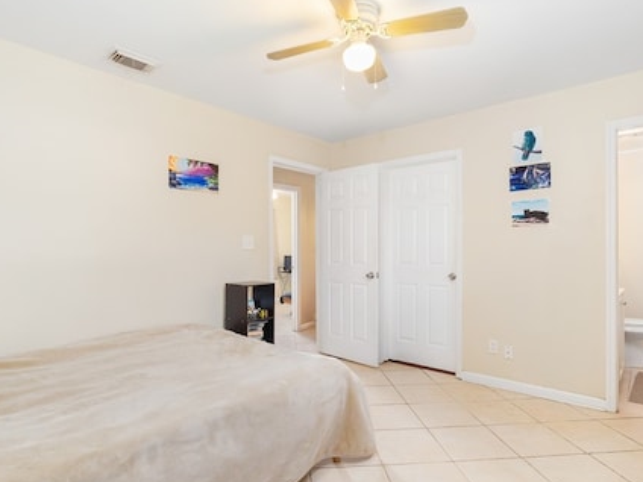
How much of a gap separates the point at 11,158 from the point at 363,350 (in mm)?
3303

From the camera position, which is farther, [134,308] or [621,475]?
[134,308]

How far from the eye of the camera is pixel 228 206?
10.9 ft

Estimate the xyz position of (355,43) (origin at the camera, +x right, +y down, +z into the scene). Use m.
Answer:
(0.16, -0.95, 1.80)

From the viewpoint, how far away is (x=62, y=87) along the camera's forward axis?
2.43 m

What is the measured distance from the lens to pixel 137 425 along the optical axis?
51.3 inches

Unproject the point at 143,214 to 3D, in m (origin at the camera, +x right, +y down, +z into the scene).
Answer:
(-1.36, -0.20, 2.78)

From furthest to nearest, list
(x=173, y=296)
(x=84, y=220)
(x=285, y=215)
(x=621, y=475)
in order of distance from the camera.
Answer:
1. (x=285, y=215)
2. (x=173, y=296)
3. (x=84, y=220)
4. (x=621, y=475)

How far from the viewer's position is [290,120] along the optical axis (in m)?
3.60

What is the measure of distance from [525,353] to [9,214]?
388 centimetres

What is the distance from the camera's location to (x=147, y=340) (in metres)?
2.42

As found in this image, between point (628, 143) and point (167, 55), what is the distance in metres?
4.77

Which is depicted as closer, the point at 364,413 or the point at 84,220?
the point at 364,413

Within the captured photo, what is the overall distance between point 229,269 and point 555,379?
2.91 metres

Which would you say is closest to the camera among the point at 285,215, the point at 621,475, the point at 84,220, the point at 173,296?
the point at 621,475

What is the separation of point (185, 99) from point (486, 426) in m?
3.38

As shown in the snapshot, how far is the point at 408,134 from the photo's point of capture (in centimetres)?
380

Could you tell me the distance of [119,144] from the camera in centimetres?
266

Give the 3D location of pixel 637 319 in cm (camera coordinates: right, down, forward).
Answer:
(365, 91, 417)

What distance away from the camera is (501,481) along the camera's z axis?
1.86m

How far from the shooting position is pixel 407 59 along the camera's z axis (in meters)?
2.43

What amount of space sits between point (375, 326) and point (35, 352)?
280cm

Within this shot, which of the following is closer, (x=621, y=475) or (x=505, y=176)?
(x=621, y=475)
